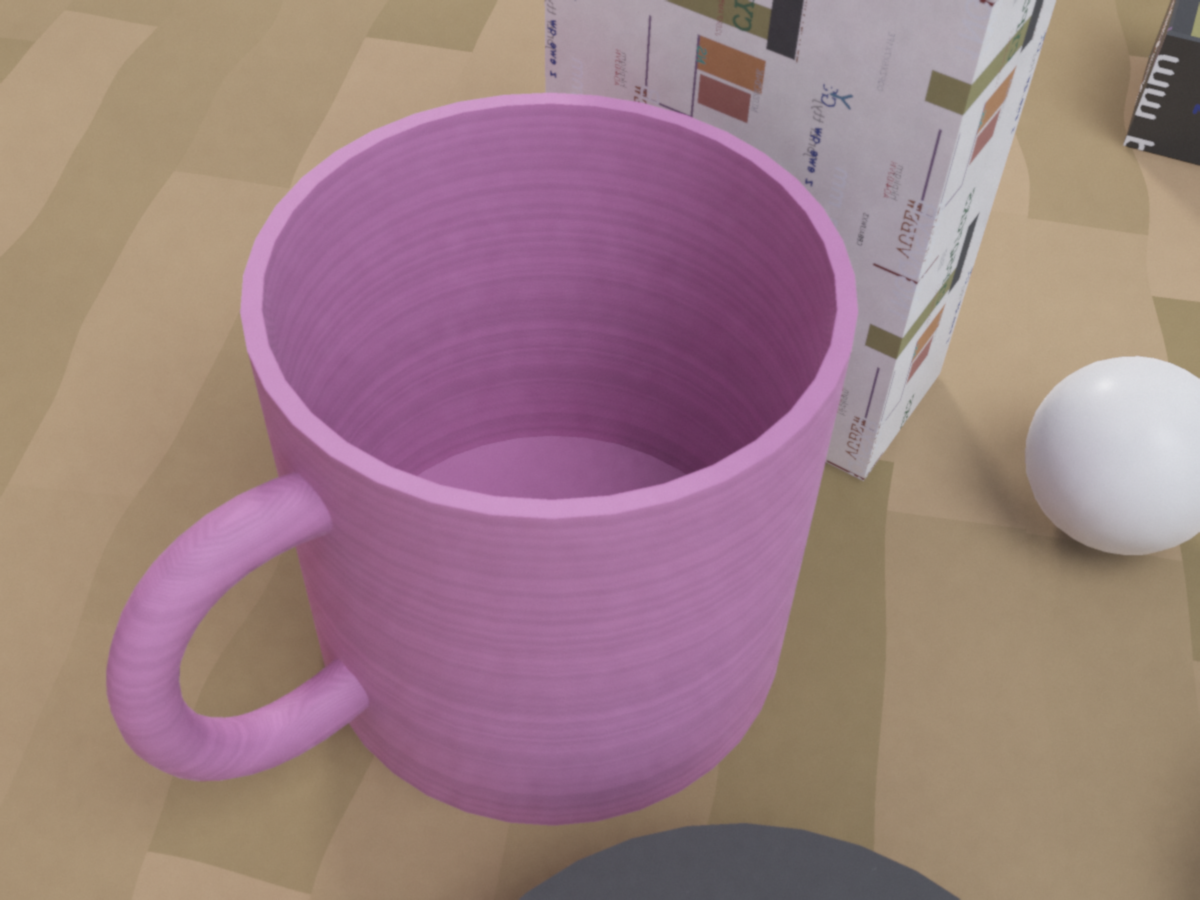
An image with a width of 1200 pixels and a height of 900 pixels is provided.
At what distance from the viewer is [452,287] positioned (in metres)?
0.257

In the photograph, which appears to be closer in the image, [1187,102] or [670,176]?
[670,176]

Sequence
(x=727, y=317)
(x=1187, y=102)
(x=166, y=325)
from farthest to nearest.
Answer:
(x=1187, y=102) → (x=166, y=325) → (x=727, y=317)

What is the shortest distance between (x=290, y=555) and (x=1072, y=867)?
160mm

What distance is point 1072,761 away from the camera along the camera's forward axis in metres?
0.254

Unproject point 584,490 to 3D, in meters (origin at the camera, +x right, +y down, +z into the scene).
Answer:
(-0.003, 0.008, 0.288)

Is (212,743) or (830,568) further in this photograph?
(830,568)

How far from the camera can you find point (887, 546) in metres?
0.285

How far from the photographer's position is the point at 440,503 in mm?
176

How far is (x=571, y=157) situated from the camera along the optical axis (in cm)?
24.0

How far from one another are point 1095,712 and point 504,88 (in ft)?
0.754

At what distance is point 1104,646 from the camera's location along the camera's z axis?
0.271 metres

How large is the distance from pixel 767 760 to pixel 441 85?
0.723ft

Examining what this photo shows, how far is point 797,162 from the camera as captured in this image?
249 mm

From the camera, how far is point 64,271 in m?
0.332

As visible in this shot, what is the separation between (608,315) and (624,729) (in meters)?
0.085

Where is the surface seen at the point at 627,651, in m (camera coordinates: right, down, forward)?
(0.004, 0.030, 0.203)

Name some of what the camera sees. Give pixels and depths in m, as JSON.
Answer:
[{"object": "ball", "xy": [1120, 455], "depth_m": 0.258}]
